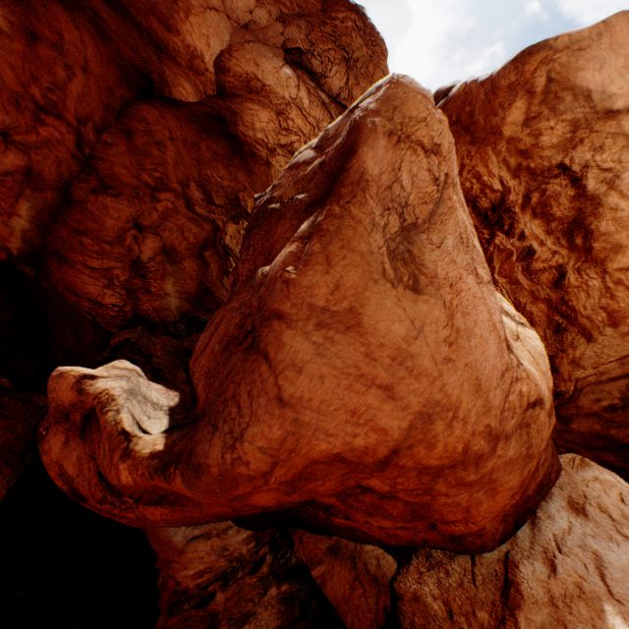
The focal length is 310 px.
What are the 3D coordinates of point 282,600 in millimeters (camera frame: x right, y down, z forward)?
(-1101, 9878, 10844)

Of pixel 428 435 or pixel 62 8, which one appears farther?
pixel 62 8

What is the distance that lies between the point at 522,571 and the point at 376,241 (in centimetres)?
758

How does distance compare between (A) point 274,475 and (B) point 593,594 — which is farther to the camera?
(B) point 593,594

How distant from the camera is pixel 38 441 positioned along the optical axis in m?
15.1

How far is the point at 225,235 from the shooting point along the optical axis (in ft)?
45.6

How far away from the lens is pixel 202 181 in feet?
42.2

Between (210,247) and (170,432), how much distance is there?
10283 mm

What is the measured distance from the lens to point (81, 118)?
11461mm

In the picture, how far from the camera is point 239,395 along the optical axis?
3977mm

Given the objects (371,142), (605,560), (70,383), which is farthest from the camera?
(605,560)

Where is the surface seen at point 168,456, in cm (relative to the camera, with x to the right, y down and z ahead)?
(-201, 195, 432)

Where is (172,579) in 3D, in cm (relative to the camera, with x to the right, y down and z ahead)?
(-455, 848, 1007)

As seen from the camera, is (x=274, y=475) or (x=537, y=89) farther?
(x=537, y=89)

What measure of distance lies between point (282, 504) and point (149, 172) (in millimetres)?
12431

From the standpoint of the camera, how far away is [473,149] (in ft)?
56.3

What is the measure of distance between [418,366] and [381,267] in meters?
1.47

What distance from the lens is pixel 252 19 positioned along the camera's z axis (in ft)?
53.6

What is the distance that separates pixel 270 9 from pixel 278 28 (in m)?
1.03

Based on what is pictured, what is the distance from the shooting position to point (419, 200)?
5.42m

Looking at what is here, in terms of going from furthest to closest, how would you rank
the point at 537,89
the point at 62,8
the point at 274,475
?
the point at 537,89 → the point at 62,8 → the point at 274,475

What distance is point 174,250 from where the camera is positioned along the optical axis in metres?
12.9

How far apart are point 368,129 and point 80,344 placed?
1384cm
